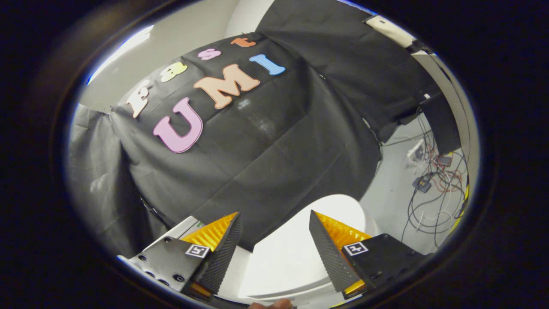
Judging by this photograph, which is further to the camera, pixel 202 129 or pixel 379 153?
pixel 379 153

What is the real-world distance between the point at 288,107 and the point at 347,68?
650 millimetres

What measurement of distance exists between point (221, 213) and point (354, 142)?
913 millimetres

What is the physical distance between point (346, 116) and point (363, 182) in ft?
1.662

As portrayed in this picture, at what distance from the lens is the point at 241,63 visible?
2.373ft

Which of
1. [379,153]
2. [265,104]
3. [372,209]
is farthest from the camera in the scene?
[379,153]

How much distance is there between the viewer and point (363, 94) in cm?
81.2

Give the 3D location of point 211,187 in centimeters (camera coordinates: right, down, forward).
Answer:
(-33.5, 15.5, 64.1)

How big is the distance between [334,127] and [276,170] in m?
0.487

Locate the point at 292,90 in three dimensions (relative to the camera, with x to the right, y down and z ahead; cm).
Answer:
(9.6, -51.1, 79.5)

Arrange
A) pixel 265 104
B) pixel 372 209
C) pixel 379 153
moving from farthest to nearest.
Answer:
pixel 379 153 > pixel 265 104 > pixel 372 209

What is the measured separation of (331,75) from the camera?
2.740 ft

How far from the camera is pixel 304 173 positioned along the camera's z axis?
0.755 meters

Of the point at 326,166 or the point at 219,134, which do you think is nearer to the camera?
the point at 219,134

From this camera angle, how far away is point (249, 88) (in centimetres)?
70.9

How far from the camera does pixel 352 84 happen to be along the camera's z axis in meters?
0.806

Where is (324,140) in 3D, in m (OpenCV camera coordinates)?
(0.281, -0.138, 0.813)

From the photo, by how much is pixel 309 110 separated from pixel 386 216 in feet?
2.699

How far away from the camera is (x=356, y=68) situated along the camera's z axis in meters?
0.706

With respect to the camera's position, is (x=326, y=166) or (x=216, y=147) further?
(x=326, y=166)

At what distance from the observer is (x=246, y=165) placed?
699 mm

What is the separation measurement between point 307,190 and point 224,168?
46.1cm

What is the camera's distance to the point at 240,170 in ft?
2.255
